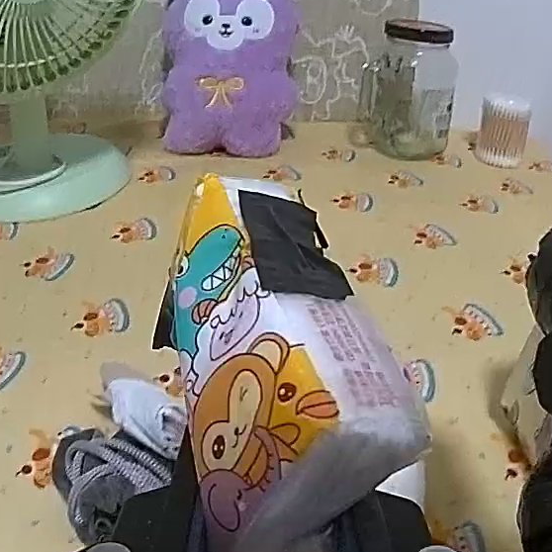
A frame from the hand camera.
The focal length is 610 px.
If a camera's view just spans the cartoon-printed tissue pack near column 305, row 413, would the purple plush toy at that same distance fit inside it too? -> no
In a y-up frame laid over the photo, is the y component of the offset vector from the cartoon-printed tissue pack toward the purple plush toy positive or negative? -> positive
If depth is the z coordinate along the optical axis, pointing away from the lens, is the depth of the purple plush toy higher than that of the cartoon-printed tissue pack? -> yes
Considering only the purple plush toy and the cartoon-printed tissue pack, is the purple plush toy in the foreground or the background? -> the background
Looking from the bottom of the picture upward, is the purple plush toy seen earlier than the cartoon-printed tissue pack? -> no
